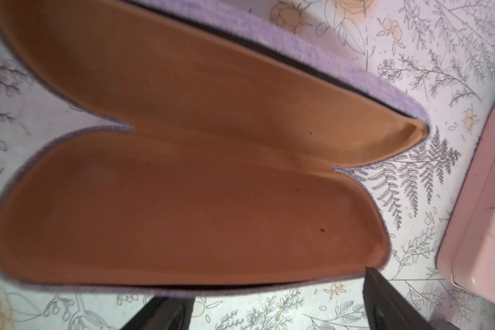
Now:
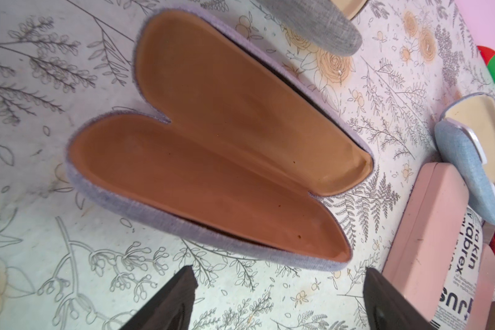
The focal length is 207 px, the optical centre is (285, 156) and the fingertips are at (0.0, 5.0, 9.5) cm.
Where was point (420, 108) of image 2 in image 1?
[488, 25]
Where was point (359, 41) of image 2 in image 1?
out of view
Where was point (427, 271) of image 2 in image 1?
out of view
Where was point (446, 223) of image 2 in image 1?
out of view
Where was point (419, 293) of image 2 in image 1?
[493, 273]
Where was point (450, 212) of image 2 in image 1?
out of view
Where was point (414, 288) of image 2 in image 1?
[486, 268]
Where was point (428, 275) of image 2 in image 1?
out of view
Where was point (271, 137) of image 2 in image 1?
[272, 110]
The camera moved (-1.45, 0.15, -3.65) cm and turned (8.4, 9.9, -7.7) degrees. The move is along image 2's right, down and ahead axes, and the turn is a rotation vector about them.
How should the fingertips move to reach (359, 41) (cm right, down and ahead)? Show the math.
In image 1: out of view, so can't triangulate
Depth ≈ 14.1 cm
Right of the camera ≈ 5.1 cm
Down from the camera ≈ -7.3 cm
From the fingertips = (right, down, depth) − fingertips = (5.1, -7.3, 14.1) − (0.0, 5.0, 9.5) = (5.1, -12.3, 4.6) cm
Between the fingers? no
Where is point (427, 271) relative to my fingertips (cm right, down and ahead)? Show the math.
In image 1: out of view, so can't triangulate
Depth ≈ 21.6 cm
Right of the camera ≈ 14.8 cm
Down from the camera ≈ 11.2 cm
From the fingertips = (right, down, depth) − fingertips = (14.8, 11.2, 21.6) − (0.0, 5.0, 9.5) = (14.8, 6.2, 12.1) cm
Between the fingers? no
